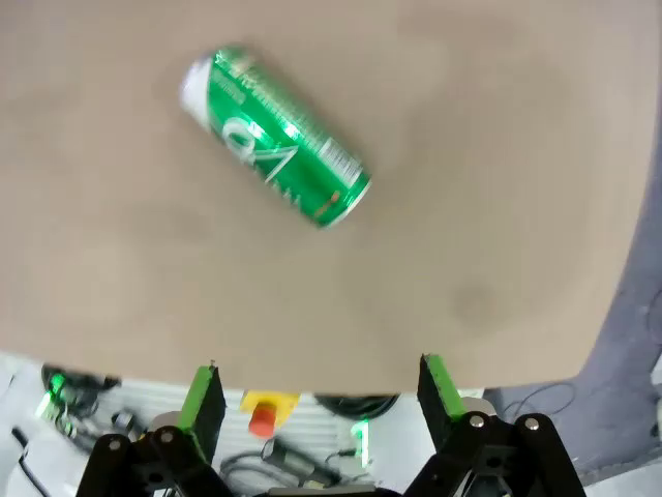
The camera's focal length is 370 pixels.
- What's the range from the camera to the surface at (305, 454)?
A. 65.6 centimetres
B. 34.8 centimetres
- A
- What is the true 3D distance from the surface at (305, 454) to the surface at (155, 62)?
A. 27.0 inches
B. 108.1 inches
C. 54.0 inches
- A
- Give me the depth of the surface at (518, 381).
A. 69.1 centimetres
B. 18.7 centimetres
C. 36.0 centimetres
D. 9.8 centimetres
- C
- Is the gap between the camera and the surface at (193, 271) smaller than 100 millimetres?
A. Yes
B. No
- B
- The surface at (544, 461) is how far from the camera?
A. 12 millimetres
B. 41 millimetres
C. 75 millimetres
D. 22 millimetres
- C
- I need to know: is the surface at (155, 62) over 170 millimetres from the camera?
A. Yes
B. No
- A
